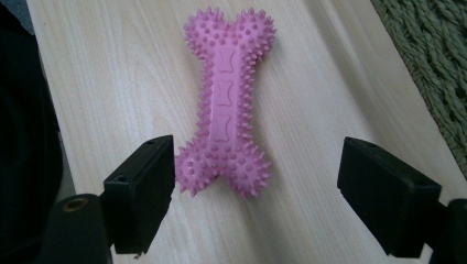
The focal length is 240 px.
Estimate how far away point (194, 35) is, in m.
0.15
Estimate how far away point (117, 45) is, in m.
0.18
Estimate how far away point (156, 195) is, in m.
0.08
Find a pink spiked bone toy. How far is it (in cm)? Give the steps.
Location: (229, 45)
Edge pixels: (222, 174), (227, 23)
Span in pixels = √((227 − 222)² + (174 − 23)²) = 151 px
Physical span ≈ 9.3 cm
Distance from the camera = focal length × physical span / span in pixels = 240 × 9.3 / 151 = 14.8 cm
